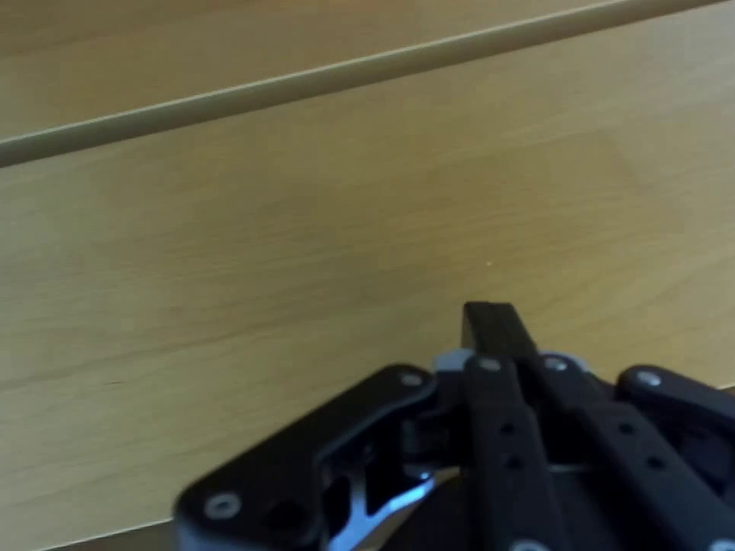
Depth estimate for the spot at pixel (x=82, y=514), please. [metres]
0.215
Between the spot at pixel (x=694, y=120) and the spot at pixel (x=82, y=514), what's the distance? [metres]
0.298
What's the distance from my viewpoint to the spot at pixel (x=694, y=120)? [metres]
0.242
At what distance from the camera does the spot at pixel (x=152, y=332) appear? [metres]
0.232
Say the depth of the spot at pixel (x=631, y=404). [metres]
0.114
